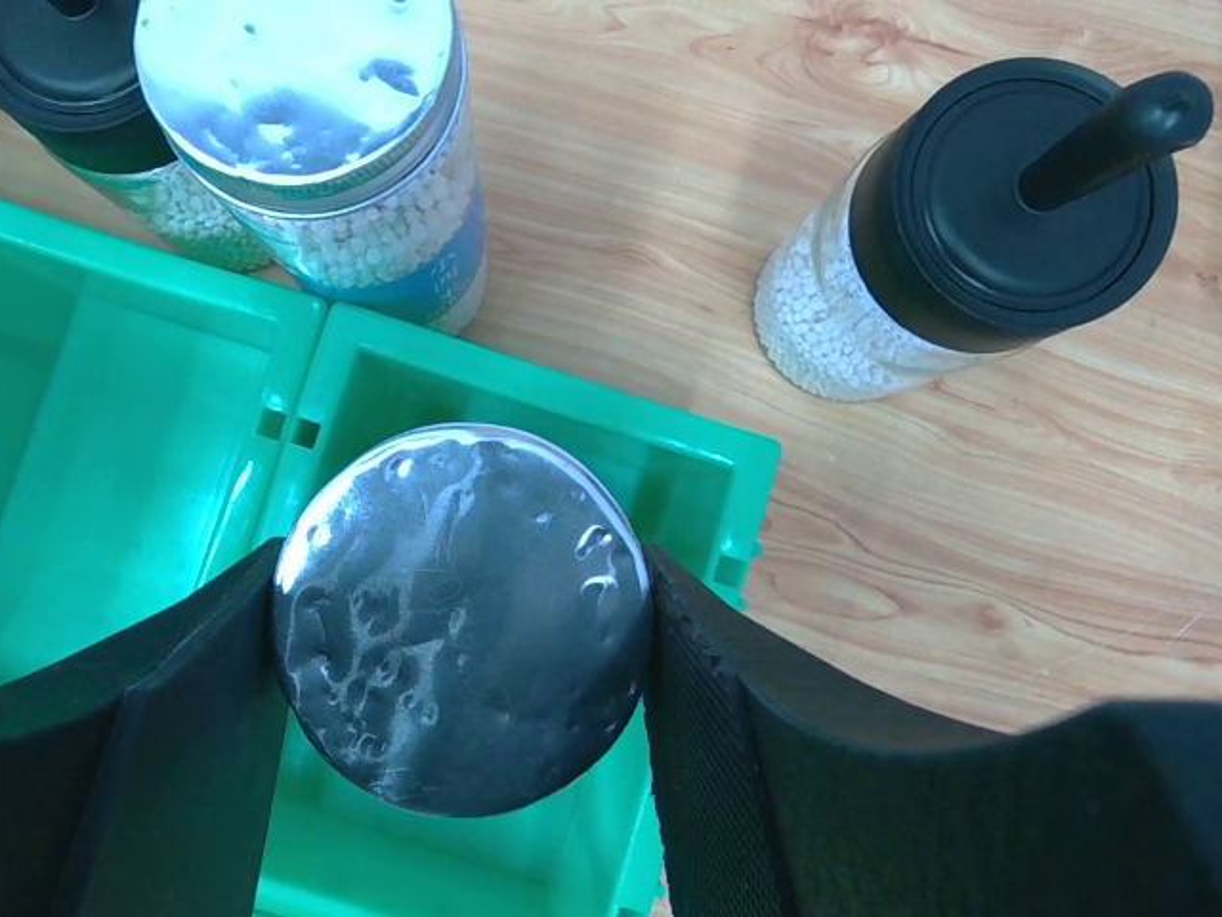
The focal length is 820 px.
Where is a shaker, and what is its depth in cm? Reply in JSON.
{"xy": [986, 237], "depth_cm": 17.5}
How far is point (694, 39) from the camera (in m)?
0.294
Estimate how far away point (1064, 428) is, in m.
0.280
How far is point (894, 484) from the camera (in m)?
0.280
